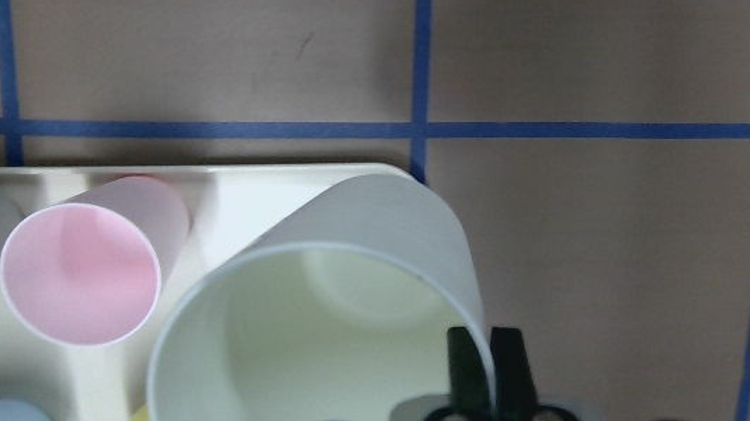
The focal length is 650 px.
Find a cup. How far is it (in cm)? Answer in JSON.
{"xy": [84, 264], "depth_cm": 36.8}
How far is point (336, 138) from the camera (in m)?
0.400
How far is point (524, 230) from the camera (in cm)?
42.3
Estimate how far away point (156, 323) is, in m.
0.414
